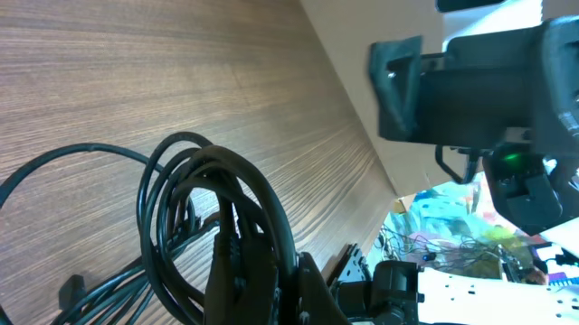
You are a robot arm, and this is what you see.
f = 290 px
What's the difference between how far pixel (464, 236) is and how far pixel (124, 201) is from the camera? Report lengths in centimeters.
194.3
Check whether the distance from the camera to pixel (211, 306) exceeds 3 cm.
yep
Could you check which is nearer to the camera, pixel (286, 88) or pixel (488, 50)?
pixel (488, 50)
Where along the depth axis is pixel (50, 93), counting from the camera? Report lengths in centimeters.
31.0
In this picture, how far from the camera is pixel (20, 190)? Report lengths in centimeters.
26.5
